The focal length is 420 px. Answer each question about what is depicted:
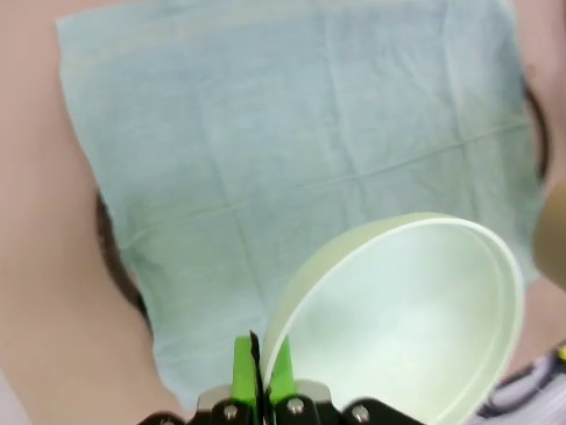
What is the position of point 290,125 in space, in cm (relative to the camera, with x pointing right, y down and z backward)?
(0.7, -6.9, -32.9)

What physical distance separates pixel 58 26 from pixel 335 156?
24.5 cm

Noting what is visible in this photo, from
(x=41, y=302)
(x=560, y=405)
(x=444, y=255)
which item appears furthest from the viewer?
(x=560, y=405)

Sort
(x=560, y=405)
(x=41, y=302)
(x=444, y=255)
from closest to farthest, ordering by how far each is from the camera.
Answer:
(x=444, y=255) < (x=41, y=302) < (x=560, y=405)

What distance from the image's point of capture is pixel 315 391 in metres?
0.12

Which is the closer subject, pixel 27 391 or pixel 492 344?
pixel 492 344

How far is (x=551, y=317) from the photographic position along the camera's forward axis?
0.48m

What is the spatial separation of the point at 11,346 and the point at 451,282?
0.35m

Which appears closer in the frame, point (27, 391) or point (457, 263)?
point (457, 263)

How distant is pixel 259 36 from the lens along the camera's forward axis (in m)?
0.31

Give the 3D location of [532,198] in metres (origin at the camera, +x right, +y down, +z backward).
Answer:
(0.282, -0.015, -0.420)

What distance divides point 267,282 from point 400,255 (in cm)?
17.7

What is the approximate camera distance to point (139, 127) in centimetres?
29.4

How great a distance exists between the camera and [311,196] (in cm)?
33.6

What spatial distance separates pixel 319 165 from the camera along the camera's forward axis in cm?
33.7

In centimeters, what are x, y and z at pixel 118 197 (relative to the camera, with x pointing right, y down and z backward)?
(-12.5, -1.1, -30.4)

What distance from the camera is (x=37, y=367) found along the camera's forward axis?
1.033 feet

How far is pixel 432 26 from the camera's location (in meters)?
0.35

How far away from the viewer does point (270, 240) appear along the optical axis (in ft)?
1.09

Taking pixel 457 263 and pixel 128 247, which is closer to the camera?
pixel 457 263

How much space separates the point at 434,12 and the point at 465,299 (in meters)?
0.28

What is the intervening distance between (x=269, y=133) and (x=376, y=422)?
255 millimetres

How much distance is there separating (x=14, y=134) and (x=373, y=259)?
273 millimetres
